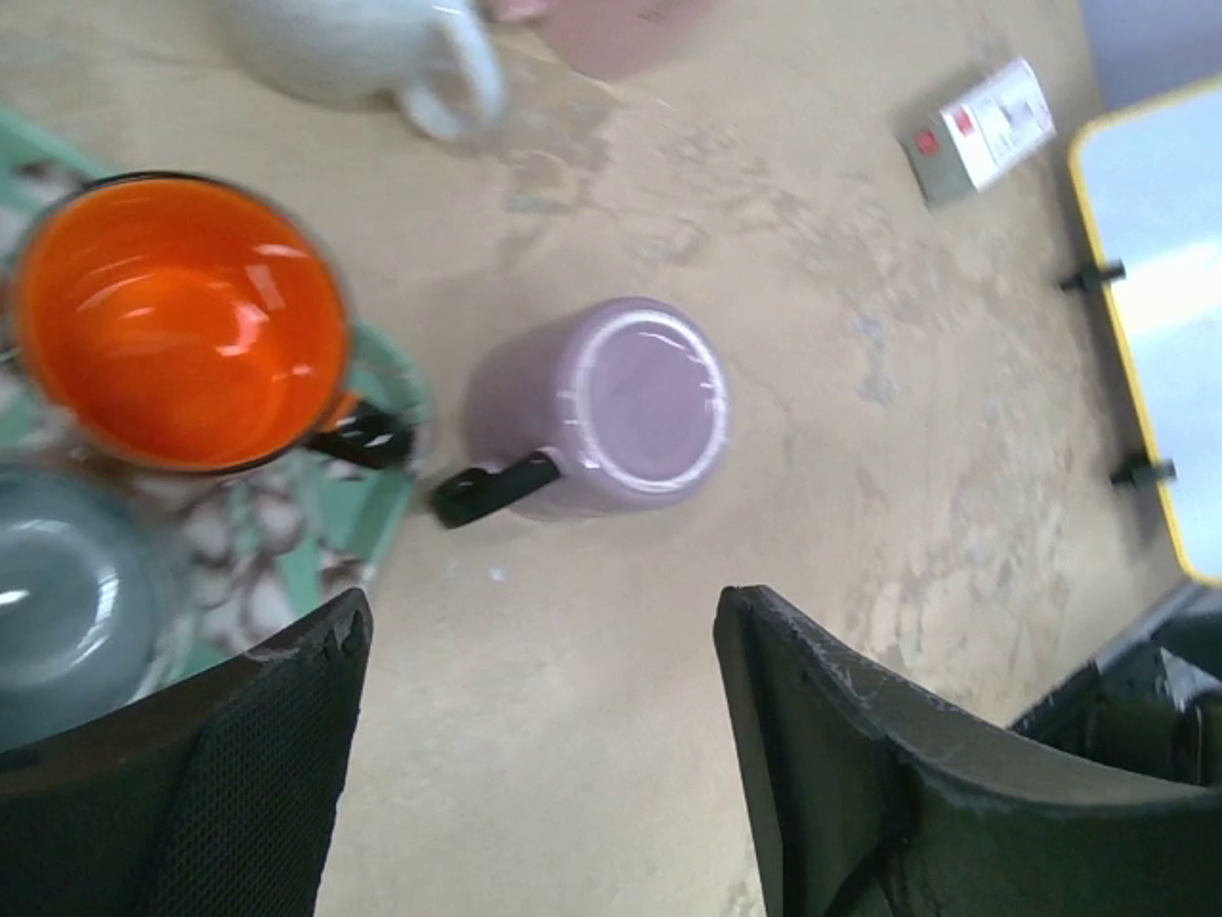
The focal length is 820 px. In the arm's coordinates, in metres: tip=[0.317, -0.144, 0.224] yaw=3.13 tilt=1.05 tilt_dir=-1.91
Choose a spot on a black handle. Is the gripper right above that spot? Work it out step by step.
Black handle: at (476, 491)
Where the gripper would land: (326, 588)
Offset right in the picture ≈ 0.043 m
Offset up in the picture ≈ 0.036 m
Picture right, in the arm's axes = (cos(yaw), sin(yaw)) = (cos(3.13), sin(3.13)) = (-1.000, 0.012)
Picture up, in the arm's axes = (-sin(yaw), cos(yaw)) = (-0.012, -1.000)
Move = offset right × picture right + offset up × picture up = 0.043 × (-1.000, 0.012) + 0.036 × (-0.012, -1.000) = (-0.043, -0.035) m
Target = tip + move = (0.317, -0.144) + (-0.043, -0.035) = (0.274, -0.179) m
Distance to move = √((-0.043)² + (-0.035)²) = 0.055 m
Lined up (within 0.02 m)? 0.055 ≥ 0.02, so no
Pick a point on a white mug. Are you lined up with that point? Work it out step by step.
White mug: at (340, 52)
Where the gripper would land: (326, 588)
Offset right in the picture ≈ -0.016 m
Offset up in the picture ≈ 0.193 m
Picture right, in the arm's axes = (cos(yaw), sin(yaw)) = (cos(3.13), sin(3.13)) = (-1.000, 0.012)
Picture up, in the arm's axes = (-sin(yaw), cos(yaw)) = (-0.012, -1.000)
Move = offset right × picture right + offset up × picture up = -0.016 × (-1.000, 0.012) + 0.193 × (-0.012, -1.000) = (0.014, -0.193) m
Target = tip + move = (0.317, -0.144) + (0.014, -0.193) = (0.331, -0.337) m
Distance to move = √(0.014² + (-0.193)²) = 0.194 m
Lined up (within 0.02 m)? 0.194 ≥ 0.02, so no
